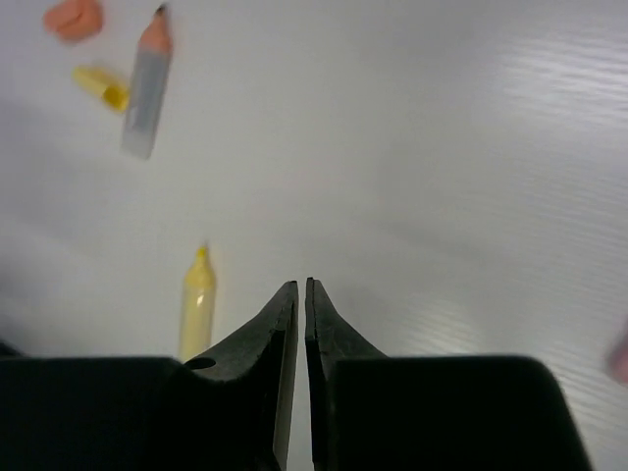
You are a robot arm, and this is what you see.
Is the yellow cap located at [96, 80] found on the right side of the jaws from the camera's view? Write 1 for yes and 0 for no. 0
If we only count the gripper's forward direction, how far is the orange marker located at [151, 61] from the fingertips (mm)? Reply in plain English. The forward offset of the orange marker located at [151, 61] from the gripper's fingertips along the tool axis is 177 millimeters.
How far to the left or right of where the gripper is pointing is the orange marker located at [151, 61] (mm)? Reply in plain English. The sideways correction needed to align the end effector with the orange marker located at [151, 61] is 105 millimeters left.
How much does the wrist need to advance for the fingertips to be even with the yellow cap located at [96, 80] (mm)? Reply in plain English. Ignoring sideways offset, the yellow cap located at [96, 80] is ahead of the fingertips along the gripper's axis by 187 millimeters.
